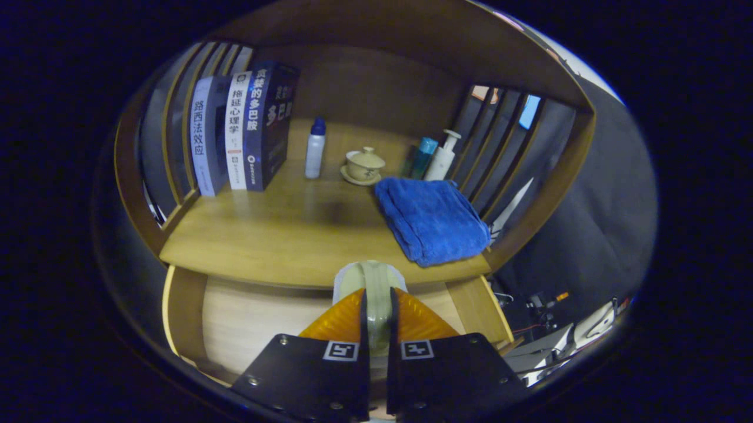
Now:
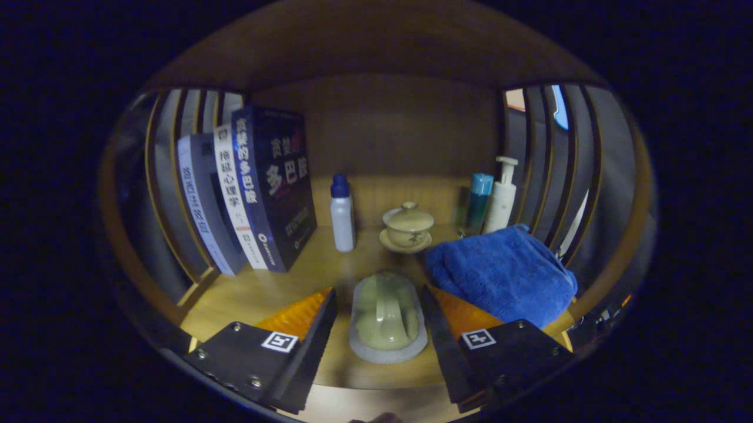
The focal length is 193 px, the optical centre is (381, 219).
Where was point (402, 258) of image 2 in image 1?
[356, 188]
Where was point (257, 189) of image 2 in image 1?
[260, 120]
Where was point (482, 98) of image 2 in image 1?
[451, 85]
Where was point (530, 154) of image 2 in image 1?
[473, 133]
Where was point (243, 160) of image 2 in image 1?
[255, 98]
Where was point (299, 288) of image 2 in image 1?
[270, 206]
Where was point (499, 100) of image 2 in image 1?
[465, 89]
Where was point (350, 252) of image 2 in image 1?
[315, 179]
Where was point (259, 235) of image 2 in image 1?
[248, 156]
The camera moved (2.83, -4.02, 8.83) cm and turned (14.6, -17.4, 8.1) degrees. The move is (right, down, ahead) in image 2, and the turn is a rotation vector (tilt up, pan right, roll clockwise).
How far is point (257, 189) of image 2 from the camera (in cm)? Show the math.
In image 1: (260, 120)
Lens distortion: too large to triangulate
Depth ≈ 19.5 cm
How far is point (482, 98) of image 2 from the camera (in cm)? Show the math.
In image 1: (451, 85)
Lens distortion: too large to triangulate
Depth ≈ 28.0 cm
